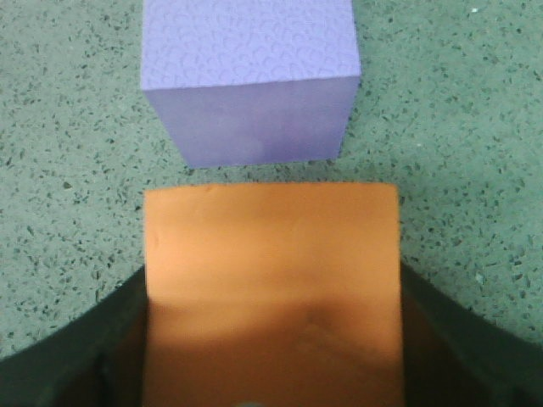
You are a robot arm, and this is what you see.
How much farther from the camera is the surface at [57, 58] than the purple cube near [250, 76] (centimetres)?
7.7 cm

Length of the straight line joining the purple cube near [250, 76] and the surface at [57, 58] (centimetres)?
12.2 cm

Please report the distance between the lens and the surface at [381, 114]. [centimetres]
17.2 cm

